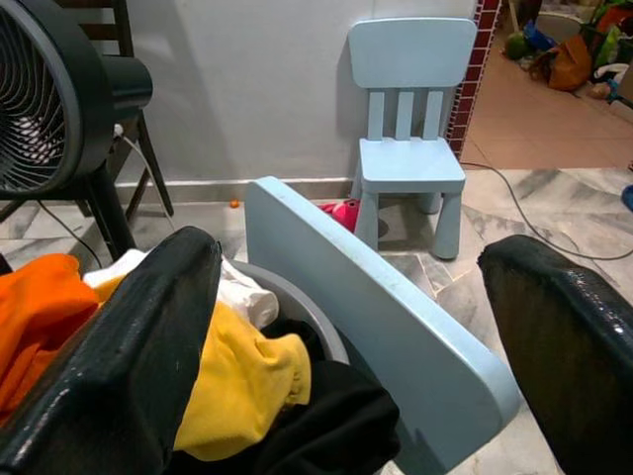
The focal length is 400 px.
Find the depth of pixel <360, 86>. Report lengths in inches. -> It's about 49.5in away.
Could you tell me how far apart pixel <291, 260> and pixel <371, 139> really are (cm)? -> Just about 96.0cm.
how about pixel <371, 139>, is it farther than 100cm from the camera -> yes
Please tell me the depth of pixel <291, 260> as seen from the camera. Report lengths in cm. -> Somewhere near 46.9cm.
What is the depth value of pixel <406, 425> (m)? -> It's 0.354m away.
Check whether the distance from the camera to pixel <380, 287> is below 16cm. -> no
